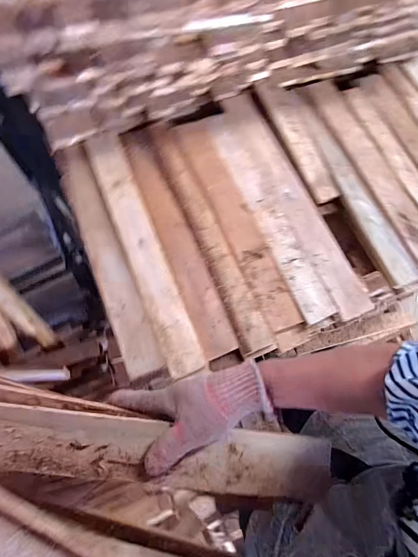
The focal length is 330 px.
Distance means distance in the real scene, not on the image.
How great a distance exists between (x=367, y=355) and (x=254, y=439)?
0.490 feet

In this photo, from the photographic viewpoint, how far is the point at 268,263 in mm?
603

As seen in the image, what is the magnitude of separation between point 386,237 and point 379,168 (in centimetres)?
15.6

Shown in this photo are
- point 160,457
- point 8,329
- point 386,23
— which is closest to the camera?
point 160,457

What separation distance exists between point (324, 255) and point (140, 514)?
884 millimetres

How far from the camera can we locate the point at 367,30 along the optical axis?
2.334 feet

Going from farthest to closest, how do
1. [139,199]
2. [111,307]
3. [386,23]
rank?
1. [386,23]
2. [139,199]
3. [111,307]

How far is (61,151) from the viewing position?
0.664 metres

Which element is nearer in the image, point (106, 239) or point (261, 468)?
point (261, 468)

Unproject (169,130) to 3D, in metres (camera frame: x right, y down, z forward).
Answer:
(-0.083, -0.311, 0.698)

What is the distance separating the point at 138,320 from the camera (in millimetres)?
552

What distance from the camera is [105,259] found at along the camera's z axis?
0.580m

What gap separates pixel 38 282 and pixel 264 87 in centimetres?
216.0

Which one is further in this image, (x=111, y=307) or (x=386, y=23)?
(x=386, y=23)

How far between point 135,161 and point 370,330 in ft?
3.625

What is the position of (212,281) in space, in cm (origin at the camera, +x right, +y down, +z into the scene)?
(0.7, 0.5, 58.6)

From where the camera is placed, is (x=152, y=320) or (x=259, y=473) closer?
(x=259, y=473)

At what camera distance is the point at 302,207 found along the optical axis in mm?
645

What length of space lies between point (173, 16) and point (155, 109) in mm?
210

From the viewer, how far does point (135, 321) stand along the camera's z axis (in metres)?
0.551

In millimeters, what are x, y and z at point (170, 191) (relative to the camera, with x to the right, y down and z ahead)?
(-74, -169, 642)

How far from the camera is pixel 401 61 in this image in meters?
0.787

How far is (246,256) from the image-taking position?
607 mm
